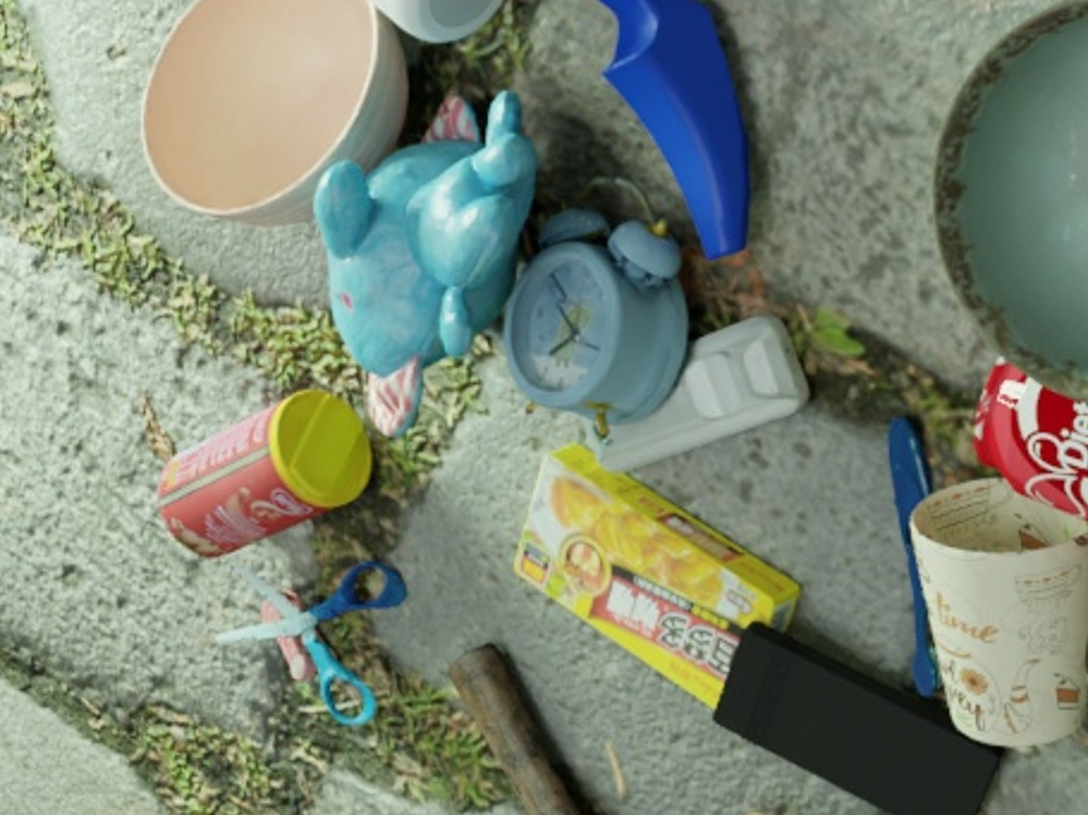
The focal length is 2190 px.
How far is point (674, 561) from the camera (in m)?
1.097
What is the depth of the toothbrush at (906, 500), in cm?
101.5
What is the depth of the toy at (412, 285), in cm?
106.7
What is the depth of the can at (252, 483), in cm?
124.7
